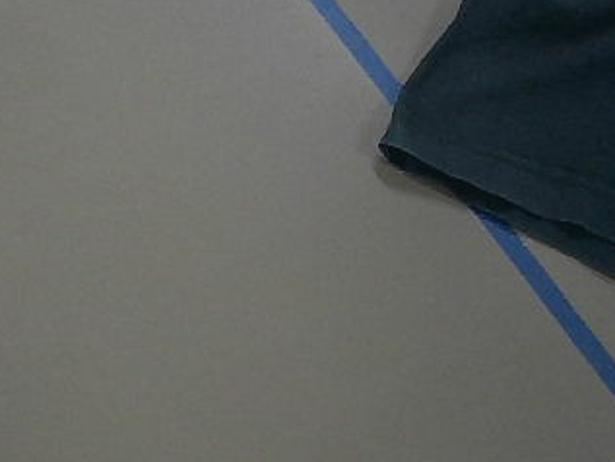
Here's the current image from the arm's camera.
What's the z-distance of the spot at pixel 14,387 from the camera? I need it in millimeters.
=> 369 millimeters
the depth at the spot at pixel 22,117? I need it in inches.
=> 15.9 inches
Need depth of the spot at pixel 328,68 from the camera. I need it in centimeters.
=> 42.3 centimeters
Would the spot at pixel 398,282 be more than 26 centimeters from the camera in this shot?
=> Yes
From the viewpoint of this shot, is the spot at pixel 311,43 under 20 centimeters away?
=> No
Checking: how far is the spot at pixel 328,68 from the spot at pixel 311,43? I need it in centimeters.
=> 1.6 centimeters
